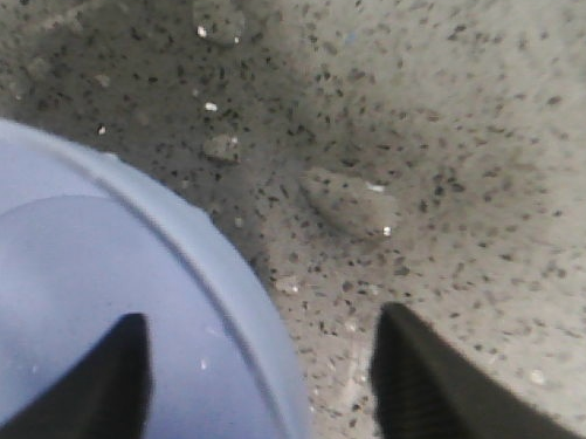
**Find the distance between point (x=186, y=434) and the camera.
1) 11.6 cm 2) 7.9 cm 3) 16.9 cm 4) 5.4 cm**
3

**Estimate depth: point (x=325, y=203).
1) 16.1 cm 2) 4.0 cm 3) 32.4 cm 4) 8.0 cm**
1

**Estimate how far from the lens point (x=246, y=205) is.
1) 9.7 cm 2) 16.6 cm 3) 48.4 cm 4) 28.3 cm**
2

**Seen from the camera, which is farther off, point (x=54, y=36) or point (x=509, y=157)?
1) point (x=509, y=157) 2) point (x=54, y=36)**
2

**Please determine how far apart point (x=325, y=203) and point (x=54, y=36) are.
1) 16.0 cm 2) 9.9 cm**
2

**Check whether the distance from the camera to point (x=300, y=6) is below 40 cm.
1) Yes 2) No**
1

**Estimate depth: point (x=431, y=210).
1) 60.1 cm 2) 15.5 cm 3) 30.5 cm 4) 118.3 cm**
2

